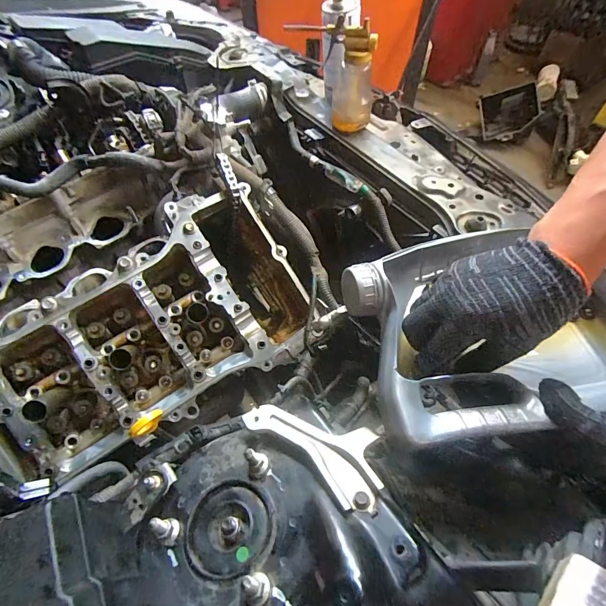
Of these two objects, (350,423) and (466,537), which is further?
(350,423)

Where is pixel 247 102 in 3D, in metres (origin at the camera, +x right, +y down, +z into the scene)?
(-0.112, -0.389, 0.729)

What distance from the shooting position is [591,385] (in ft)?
1.284

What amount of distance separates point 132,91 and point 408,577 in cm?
83.2

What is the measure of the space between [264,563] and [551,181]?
6.470ft

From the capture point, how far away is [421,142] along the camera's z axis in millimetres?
701

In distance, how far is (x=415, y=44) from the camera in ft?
5.206

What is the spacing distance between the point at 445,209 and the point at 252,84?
0.466m

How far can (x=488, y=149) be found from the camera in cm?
188.1

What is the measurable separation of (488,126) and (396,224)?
1679 millimetres

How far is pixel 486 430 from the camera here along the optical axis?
0.305 metres

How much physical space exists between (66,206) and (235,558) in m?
0.571

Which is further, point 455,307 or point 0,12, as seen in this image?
point 0,12

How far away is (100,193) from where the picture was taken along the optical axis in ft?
1.951

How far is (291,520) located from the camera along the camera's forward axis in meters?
0.288

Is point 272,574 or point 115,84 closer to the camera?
point 272,574

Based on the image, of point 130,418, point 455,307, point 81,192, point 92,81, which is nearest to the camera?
point 455,307

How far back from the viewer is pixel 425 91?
2151 millimetres

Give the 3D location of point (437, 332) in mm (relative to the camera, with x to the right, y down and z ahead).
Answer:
(121, 28, 336)

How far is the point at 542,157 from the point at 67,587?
2153mm

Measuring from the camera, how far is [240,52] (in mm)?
858

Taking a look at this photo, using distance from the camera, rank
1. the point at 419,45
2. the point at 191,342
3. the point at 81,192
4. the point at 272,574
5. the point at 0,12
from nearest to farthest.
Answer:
the point at 272,574 → the point at 191,342 → the point at 81,192 → the point at 0,12 → the point at 419,45

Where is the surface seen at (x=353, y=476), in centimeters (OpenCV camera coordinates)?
(4.3, 14.9, 30.0)
